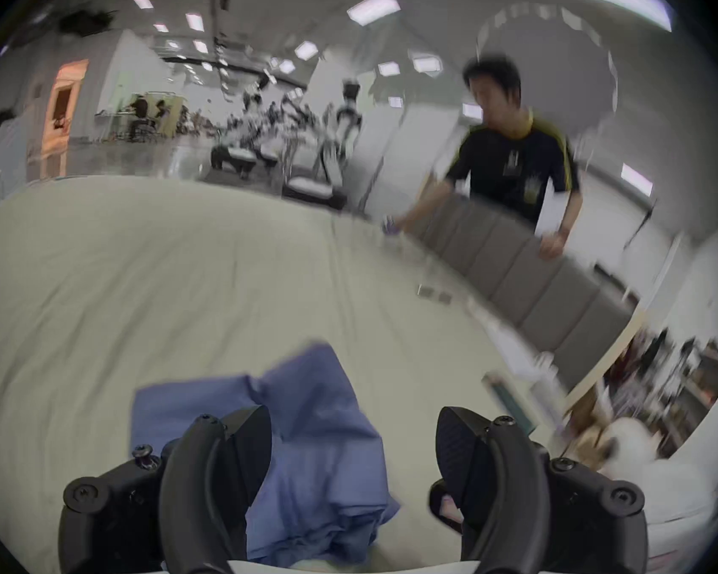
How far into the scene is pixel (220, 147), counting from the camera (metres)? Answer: Somewhere near 2.813 metres.
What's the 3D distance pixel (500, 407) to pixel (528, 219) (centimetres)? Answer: I get 74.8 centimetres.
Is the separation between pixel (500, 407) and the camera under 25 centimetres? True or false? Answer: False.
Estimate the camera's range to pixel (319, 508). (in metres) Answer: 0.141 metres from the camera.
